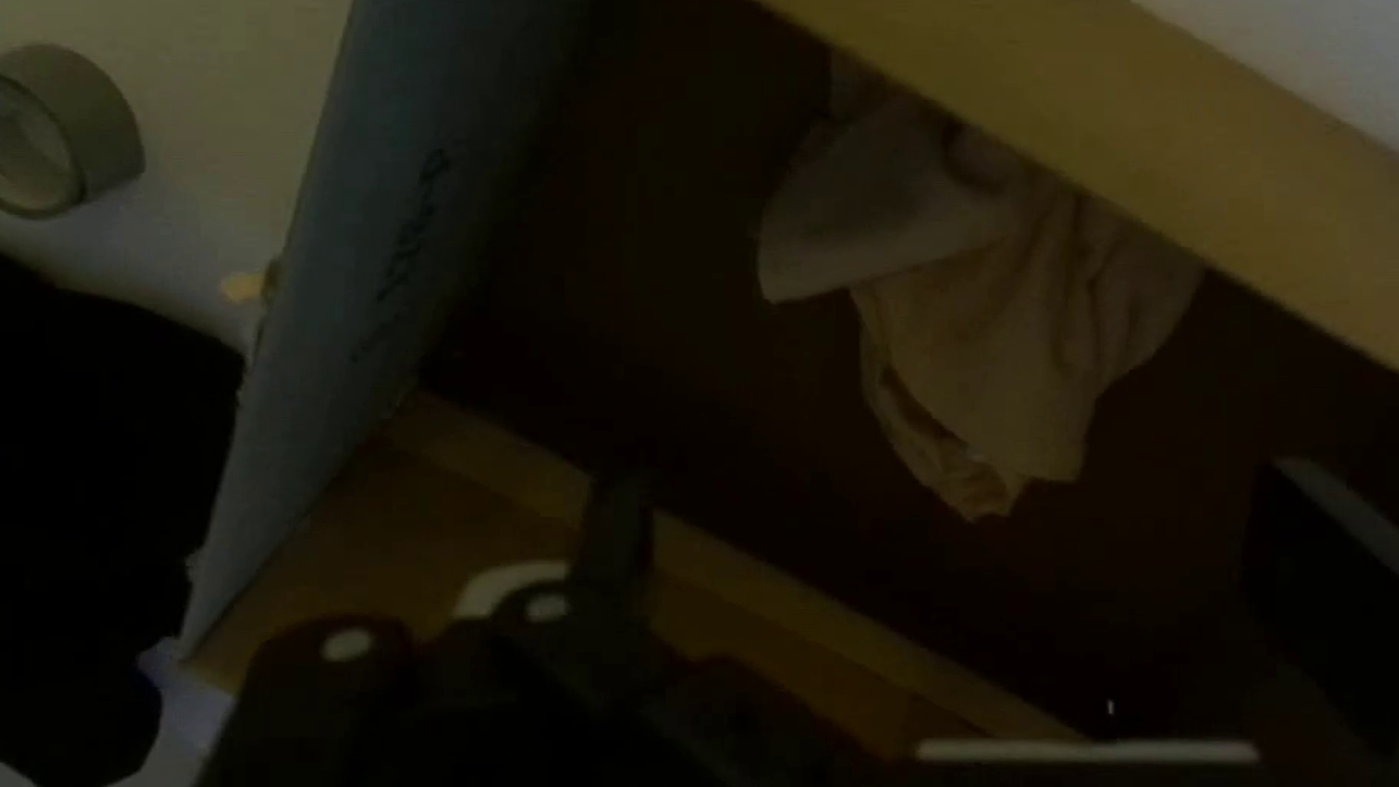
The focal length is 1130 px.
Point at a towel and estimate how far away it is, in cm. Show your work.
Location: (990, 301)
Edges: (770, 199), (1098, 398)
Size in pixels = √((1098 − 770)² + (398 − 199)²) = 384 px
Physical size ≈ 18.8 cm
Distance from the camera = focal length × physical size ÷ size in pixels = 1130 × 18.8 ÷ 384 = 55.3 cm
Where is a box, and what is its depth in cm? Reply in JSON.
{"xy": [1057, 65], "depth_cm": 33.1}
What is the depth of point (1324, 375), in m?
0.544
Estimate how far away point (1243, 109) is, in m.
0.414
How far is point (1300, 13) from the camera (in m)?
0.485
